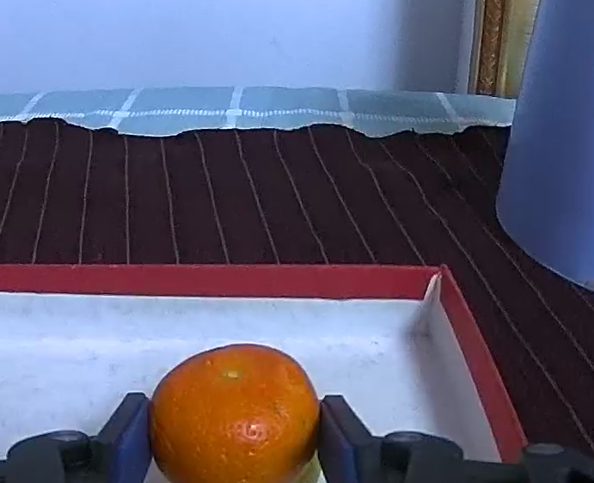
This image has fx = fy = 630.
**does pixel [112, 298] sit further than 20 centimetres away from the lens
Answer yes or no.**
yes

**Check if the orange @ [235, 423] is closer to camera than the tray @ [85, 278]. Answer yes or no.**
yes

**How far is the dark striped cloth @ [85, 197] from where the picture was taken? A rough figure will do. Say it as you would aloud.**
thirty-seven centimetres

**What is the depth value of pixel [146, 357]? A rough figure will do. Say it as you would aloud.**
twenty-five centimetres

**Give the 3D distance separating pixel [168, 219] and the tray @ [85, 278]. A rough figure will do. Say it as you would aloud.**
eleven centimetres

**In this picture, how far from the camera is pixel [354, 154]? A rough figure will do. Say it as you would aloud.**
forty-three centimetres

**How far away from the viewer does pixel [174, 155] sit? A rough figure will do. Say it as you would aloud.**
forty-two centimetres

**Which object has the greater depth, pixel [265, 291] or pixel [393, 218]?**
pixel [393, 218]

